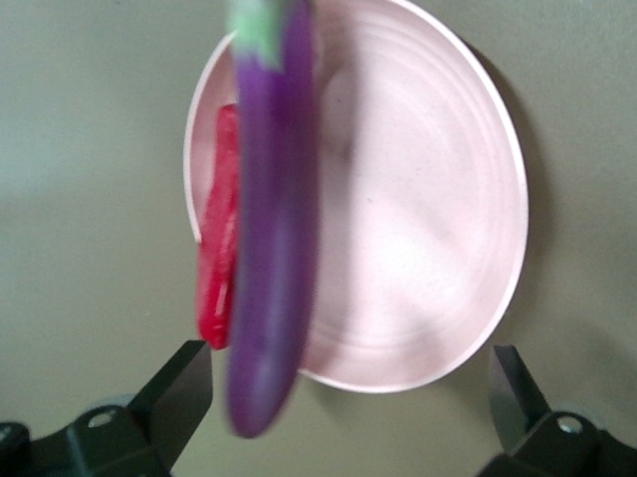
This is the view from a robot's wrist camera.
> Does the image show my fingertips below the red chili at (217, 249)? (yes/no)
Yes.
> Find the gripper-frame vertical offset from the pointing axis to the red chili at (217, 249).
Move 1.0 in up.
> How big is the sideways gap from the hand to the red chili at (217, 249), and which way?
Probably 2.9 in left.
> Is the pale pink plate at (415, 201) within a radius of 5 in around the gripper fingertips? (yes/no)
Yes
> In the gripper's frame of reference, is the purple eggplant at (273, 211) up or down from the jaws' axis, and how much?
Shift 2.0 in up.
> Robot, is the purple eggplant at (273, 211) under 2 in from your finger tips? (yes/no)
No
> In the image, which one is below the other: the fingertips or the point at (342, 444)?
In the image, the point at (342, 444) is below the fingertips.
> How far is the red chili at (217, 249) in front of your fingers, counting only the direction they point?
3.3 in in the pointing direction.
